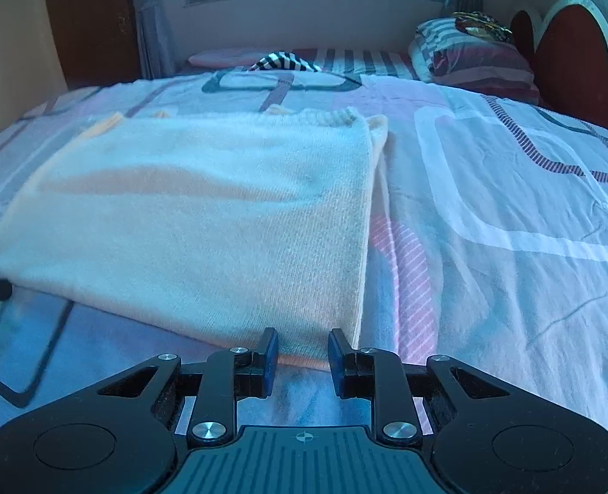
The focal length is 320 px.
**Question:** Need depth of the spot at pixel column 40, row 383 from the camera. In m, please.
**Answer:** ~0.141 metres

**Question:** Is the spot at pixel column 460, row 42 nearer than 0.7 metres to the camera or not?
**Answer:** No

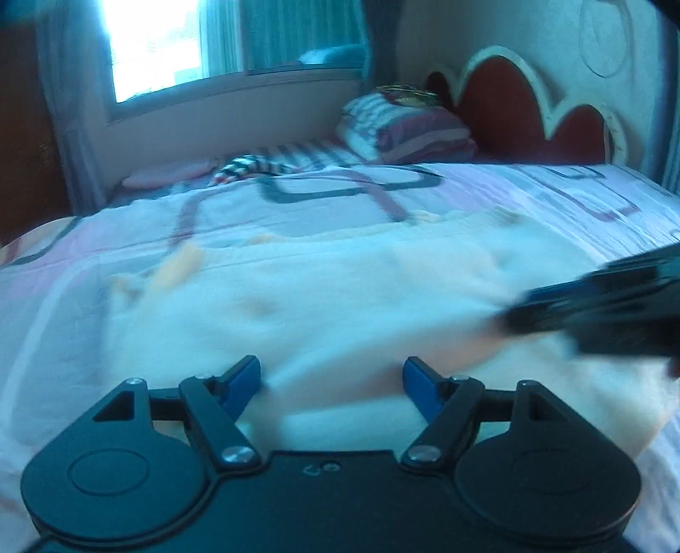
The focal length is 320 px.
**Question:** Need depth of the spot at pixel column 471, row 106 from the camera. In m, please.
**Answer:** ~1.382 metres

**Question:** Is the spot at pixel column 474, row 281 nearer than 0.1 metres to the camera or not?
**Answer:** No

